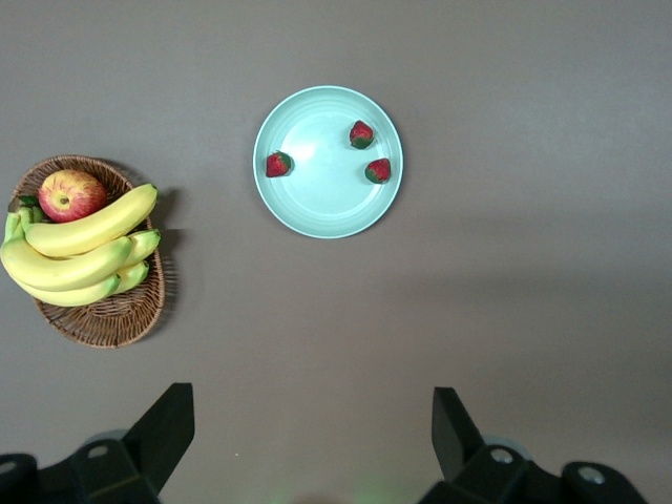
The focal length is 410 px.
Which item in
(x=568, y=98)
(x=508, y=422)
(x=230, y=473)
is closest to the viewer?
(x=568, y=98)

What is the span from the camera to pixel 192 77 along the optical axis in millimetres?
549

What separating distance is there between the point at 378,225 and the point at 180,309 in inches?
12.83

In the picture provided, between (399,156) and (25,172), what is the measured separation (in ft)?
1.762

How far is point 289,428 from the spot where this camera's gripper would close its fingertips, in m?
0.537

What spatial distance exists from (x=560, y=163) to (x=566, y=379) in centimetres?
32.2

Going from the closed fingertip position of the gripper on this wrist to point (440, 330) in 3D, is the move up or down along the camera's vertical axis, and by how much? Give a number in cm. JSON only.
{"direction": "down", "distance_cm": 4.8}

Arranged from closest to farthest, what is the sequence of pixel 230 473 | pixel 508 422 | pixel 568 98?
pixel 568 98 → pixel 508 422 → pixel 230 473

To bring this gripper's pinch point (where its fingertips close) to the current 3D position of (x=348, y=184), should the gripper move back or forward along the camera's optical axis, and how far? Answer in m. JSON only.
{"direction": "forward", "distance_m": 0.398}

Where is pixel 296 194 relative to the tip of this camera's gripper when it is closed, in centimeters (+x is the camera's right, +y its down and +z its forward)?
(-4.9, -14.8, 40.4)

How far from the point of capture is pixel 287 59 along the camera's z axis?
53.8cm

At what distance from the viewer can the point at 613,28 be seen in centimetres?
51.2

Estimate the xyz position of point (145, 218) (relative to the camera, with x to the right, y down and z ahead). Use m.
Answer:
(-0.270, -0.052, 0.563)

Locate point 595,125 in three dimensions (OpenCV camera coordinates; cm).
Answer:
(34.1, -17.4, 53.5)

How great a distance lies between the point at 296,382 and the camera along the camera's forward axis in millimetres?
634

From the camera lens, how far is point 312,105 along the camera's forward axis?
0.541 m

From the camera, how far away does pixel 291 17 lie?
52.8 centimetres

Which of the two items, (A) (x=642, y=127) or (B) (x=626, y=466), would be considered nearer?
(A) (x=642, y=127)

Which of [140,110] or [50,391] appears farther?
[50,391]

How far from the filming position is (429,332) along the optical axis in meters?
0.607

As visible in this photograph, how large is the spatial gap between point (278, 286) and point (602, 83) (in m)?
0.515

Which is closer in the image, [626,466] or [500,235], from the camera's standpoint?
[500,235]

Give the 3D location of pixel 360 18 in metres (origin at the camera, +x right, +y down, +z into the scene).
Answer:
(0.028, -0.309, 0.524)

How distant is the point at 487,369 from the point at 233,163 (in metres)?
0.482

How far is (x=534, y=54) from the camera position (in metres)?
0.522

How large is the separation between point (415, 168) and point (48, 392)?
0.681 m

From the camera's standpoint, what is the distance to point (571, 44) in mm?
517
